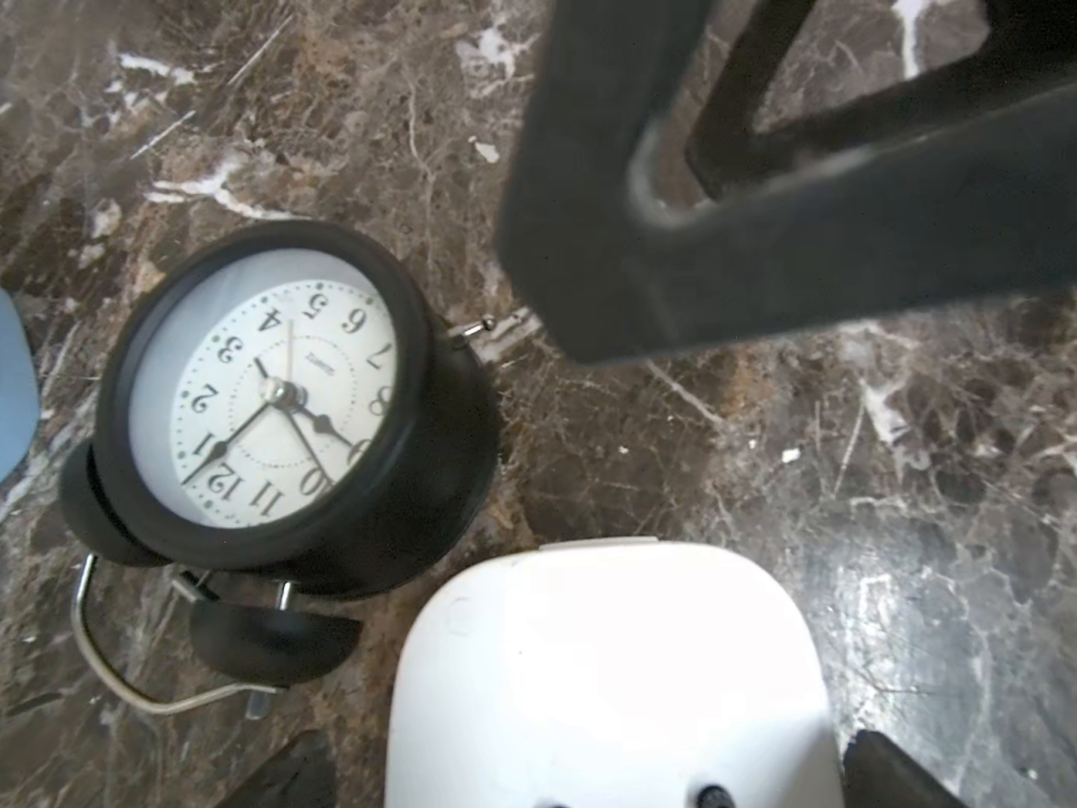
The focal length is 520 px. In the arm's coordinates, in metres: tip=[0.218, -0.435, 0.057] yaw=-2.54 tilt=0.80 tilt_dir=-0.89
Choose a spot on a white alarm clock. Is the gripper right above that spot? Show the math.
White alarm clock: pixel (603, 681)
Going straight down, the gripper lands at: (592, 753)
Offset right in the picture ≈ 0.002 m
Offset up in the picture ≈ 0.012 m
Picture right, in the arm's axes = (cos(yaw), sin(yaw)) = (cos(-2.54), sin(-2.54)) = (-0.824, -0.566)
Picture up, in the arm's axes = (-sin(yaw), cos(yaw)) = (0.566, -0.824)
Move = offset right × picture right + offset up × picture up = 0.002 × (-0.824, -0.566) + 0.012 × (0.566, -0.824) = (0.005, -0.011) m
Target = tip + move = (0.218, -0.435) + (0.005, -0.011) = (0.223, -0.446) m
Length of the move = √(0.005² + (-0.011)²) = 0.012 m
Lined up (within 0.02 m)? 0.012 < 0.02, so yes
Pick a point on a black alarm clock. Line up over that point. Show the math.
Black alarm clock: pixel (275, 403)
Going straight down, the gripper lands at: (592, 753)
Offset right in the picture ≈ -0.076 m
Offset up in the picture ≈ 0.071 m
Picture right, in the arm's axes = (cos(yaw), sin(yaw)) = (cos(-2.54), sin(-2.54)) = (-0.824, -0.566)
Picture up, in the arm's axes = (-sin(yaw), cos(yaw)) = (0.566, -0.824)
Move = offset right × picture right + offset up × picture up = -0.076 × (-0.824, -0.566) + 0.071 × (0.566, -0.824) = (0.103, -0.015) m
Target = tip + move = (0.218, -0.435) + (0.103, -0.015) = (0.321, -0.450) m
Length of the move = √(0.103² + (-0.015)²) = 0.104 m
Already lined up (within 0.02 m)? 0.104 ≥ 0.02, so no
